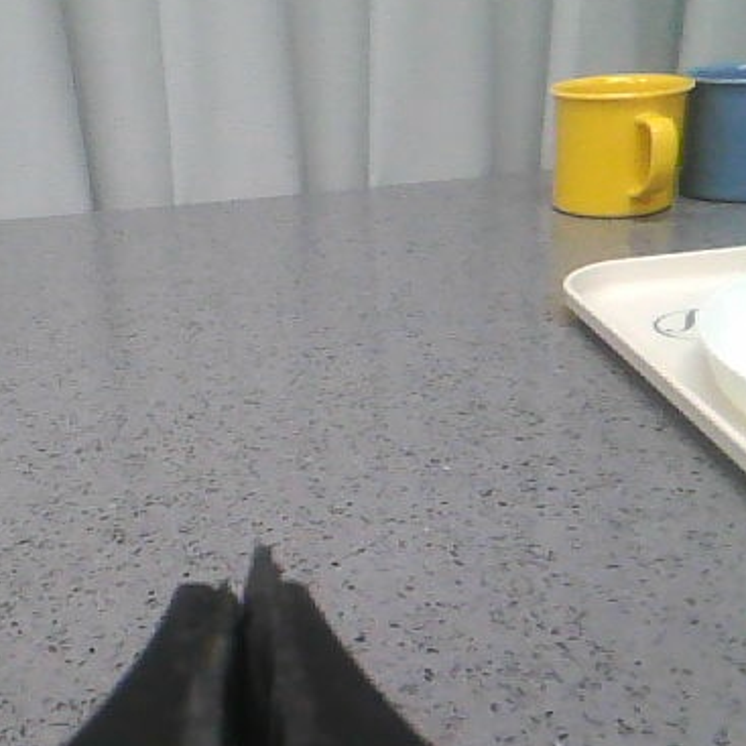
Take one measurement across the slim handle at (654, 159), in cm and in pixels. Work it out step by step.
Actual span ≈ 4.1 cm
Endpoints: (652, 191), (659, 114)
Span in the image = √((659 − 652)² + (191 − 114)²) = 77 px
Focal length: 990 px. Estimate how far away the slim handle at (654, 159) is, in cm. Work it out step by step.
Distance = focal length × actual span / span in the image = 990 × 4.1 / 77 = 52.7 cm
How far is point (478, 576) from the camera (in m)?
0.265
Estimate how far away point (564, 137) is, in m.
0.577
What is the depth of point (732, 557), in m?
0.264
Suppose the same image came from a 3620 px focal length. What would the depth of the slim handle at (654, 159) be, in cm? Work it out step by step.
Distance = focal length × actual span / span in the image = 3620 × 4.1 / 77 = 192.8 cm
